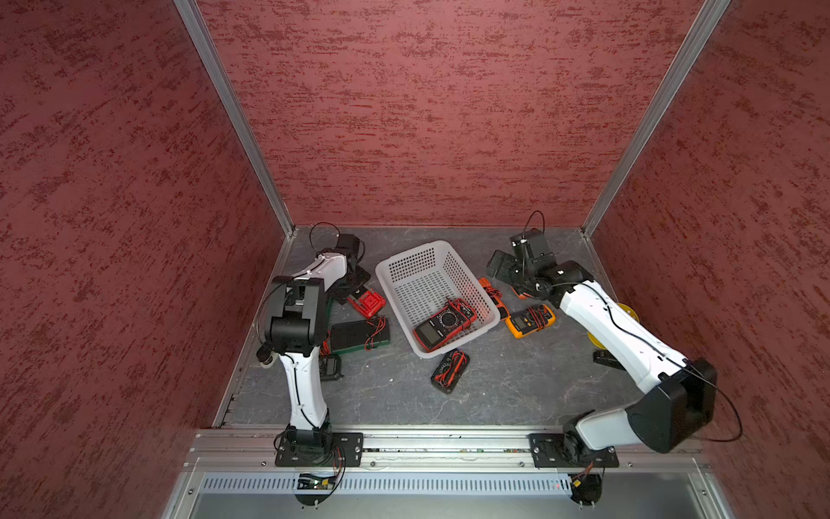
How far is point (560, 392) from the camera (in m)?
0.850
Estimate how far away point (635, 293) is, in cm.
100.5
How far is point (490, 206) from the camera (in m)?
1.190
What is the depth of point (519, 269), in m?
0.688
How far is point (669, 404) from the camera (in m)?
0.404
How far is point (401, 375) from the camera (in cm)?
87.1
